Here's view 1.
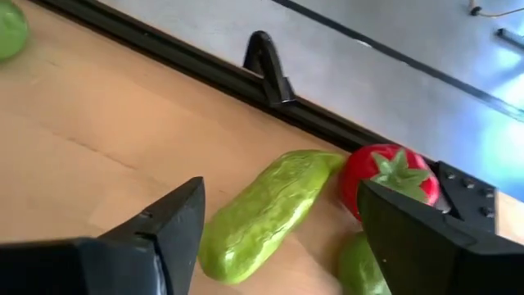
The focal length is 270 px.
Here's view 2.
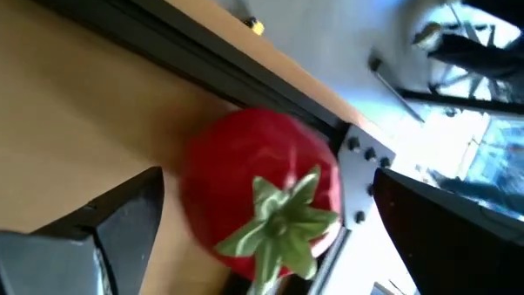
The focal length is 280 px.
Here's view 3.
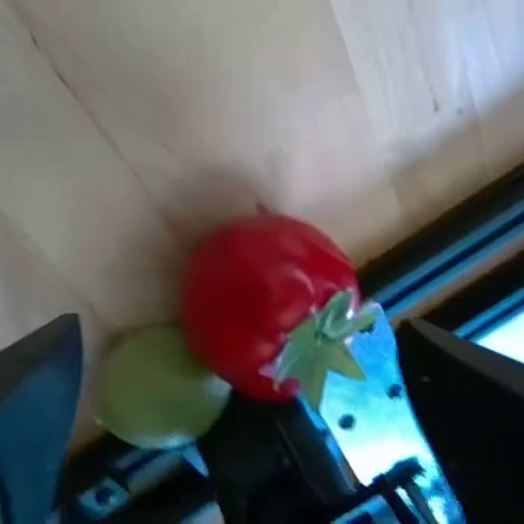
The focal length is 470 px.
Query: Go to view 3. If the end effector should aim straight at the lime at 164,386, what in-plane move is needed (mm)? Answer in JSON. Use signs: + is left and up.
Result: {"left_mm": 30, "up_mm": -66}
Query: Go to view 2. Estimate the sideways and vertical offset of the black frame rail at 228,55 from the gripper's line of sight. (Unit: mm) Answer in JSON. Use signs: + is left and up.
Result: {"left_mm": 18, "up_mm": 46}
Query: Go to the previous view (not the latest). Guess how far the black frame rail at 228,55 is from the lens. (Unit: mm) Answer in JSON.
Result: {"answer_mm": 122}
